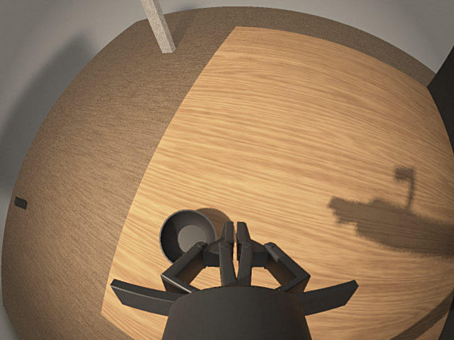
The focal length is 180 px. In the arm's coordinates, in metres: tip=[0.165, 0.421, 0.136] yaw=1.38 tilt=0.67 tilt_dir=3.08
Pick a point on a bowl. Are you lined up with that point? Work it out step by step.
Bowl: at (184, 233)
Going straight down, the gripper lands at: (242, 235)
Gap right in the image ≈ -0.104 m
Gap up in the image ≈ 0.000 m
Image right, in the arm's axes = (cos(yaw), sin(yaw)) = (cos(1.38), sin(1.38)) = (0.190, 0.982)
Image up, in the arm's axes = (-sin(yaw), cos(yaw)) = (-0.982, 0.190)
Move = gap right * image right + gap up * image up = -0.104 * (0.190, 0.982) + 0.000 * (-0.982, 0.190) = (-0.020, -0.102) m
Goal = tip + move = (0.165, 0.421) + (-0.020, -0.102) = (0.145, 0.319) m
Length of the move = sqrt((-0.020)^2 + (-0.102)^2) = 0.104 m
Lined up (within 0.02 m)? 0.104 >= 0.02, so no
